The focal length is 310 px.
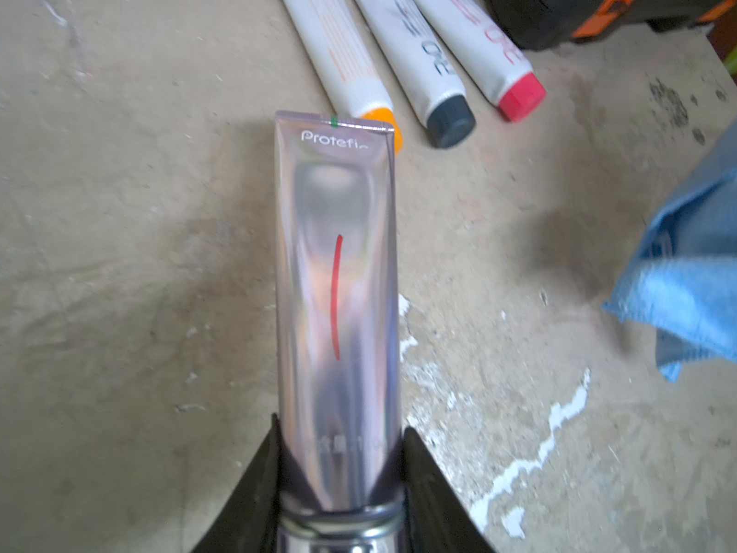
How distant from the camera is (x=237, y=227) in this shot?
165mm

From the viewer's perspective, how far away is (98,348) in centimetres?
13.2

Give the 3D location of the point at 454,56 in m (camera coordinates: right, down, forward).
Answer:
(0.069, -0.168, 0.256)

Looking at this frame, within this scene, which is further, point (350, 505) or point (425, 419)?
point (425, 419)

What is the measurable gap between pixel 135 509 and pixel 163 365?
0.06 m

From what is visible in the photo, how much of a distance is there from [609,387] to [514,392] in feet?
0.26

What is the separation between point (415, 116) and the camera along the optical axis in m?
0.23

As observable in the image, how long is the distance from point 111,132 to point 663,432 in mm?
393

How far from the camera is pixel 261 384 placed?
0.15 metres

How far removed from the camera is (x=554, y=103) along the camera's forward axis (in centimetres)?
28.6

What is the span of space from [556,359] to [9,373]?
293mm

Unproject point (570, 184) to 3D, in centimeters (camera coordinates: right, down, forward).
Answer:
(16.4, -7.1, 26.6)

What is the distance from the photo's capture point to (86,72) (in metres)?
0.16

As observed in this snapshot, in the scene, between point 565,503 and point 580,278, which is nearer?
point 565,503

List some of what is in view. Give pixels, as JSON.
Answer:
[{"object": "toothpaste tube", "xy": [337, 287]}]

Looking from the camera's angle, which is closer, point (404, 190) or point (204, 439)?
point (204, 439)

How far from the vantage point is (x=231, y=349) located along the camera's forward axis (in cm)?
15.1

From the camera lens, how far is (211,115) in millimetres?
175
